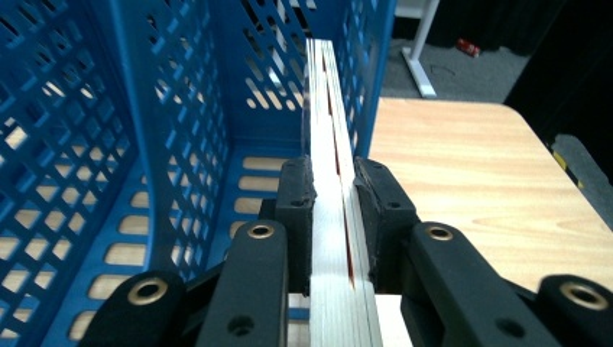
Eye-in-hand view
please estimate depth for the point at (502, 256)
24.1 cm

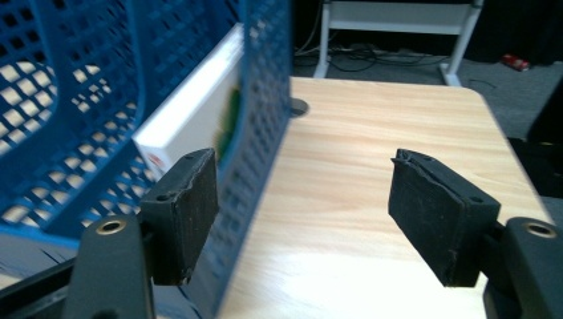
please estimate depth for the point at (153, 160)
14.9 cm

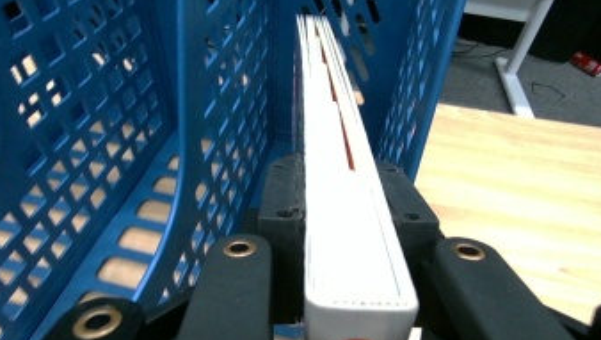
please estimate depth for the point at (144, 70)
26.1 cm

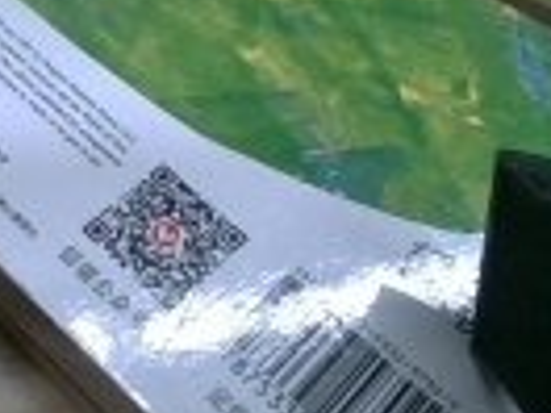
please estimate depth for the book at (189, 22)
11.7 cm

